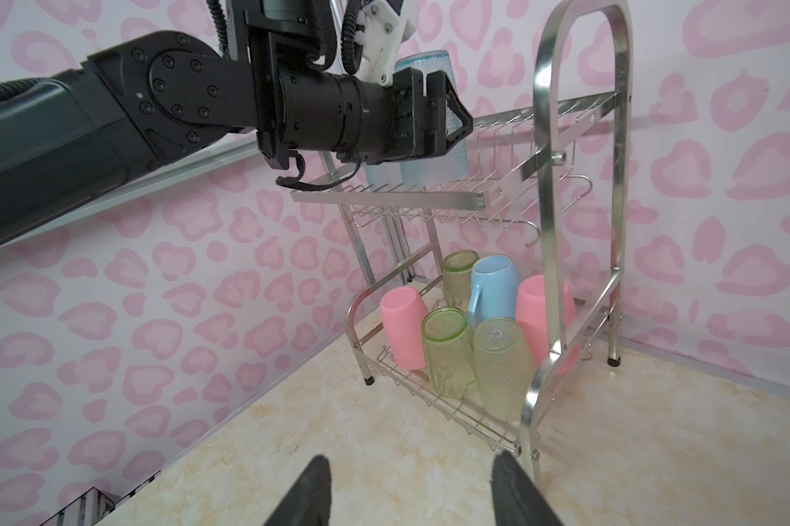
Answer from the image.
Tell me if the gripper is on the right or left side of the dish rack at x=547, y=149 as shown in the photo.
Left.
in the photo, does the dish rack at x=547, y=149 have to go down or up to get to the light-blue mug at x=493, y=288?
Down.
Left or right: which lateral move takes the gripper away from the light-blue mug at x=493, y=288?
Left.
